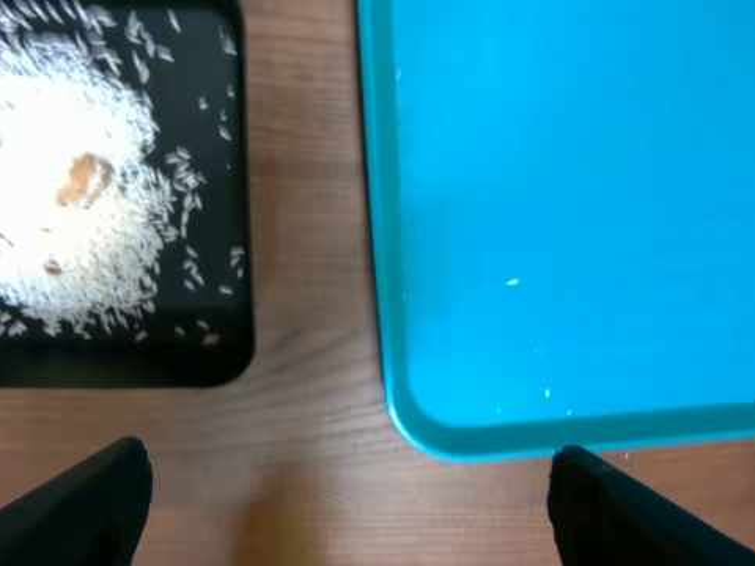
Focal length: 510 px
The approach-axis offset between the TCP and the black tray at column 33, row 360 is 16 centimeters.
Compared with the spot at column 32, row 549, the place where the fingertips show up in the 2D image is higher.
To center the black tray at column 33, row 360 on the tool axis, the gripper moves 17 centimeters to the left and 9 centimeters down.
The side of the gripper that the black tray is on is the left.
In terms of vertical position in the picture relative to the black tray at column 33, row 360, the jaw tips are further down.
